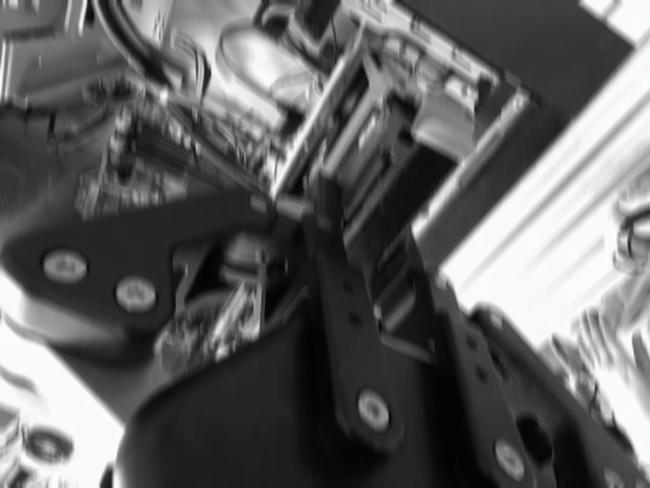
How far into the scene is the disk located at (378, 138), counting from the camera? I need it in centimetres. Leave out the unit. 12.7
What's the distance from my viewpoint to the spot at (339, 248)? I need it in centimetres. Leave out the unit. 10.6
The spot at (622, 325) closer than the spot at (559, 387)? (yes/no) No
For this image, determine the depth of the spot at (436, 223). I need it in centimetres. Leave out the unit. 21.6
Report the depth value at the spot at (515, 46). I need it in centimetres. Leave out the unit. 16.8
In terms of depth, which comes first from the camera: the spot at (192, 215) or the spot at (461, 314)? spot at (192, 215)
